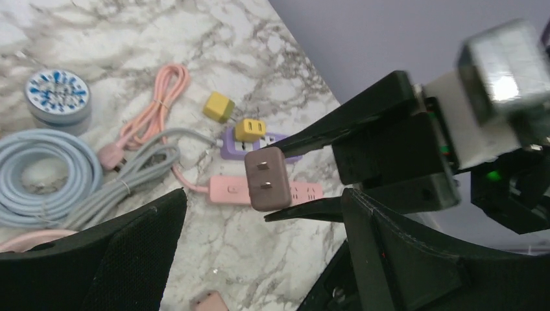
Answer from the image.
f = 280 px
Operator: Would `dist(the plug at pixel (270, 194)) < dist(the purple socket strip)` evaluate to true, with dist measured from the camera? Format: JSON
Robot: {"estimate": "yes"}
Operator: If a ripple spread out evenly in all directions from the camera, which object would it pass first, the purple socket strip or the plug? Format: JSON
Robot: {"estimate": "the plug"}
